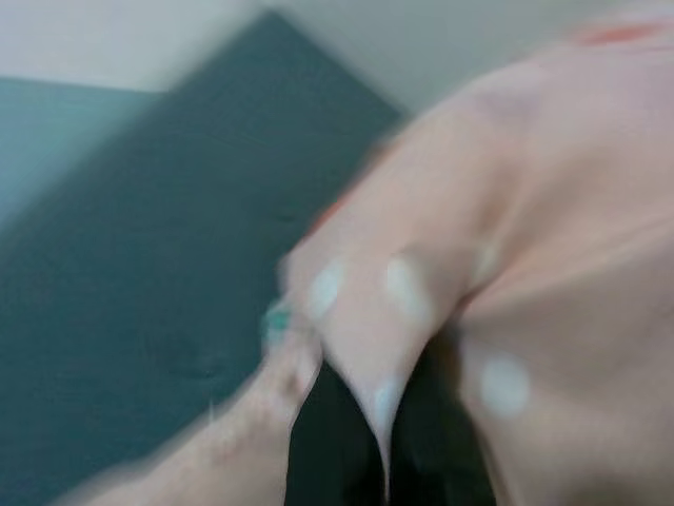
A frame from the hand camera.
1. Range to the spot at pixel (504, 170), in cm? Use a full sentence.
From where the picture was taken, the spot at pixel (504, 170) is about 9 cm away.
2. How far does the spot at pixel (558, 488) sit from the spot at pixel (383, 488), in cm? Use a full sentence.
Taking depth into account, the spot at pixel (383, 488) and the spot at pixel (558, 488) are 3 cm apart.
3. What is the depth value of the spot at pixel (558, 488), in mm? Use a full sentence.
Relative to the camera, the spot at pixel (558, 488) sits at a depth of 72 mm.
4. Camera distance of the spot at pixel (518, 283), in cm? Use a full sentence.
The distance from the camera to the spot at pixel (518, 283) is 9 cm.
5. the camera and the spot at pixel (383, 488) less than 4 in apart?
Yep
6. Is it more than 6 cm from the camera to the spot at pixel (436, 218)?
Yep
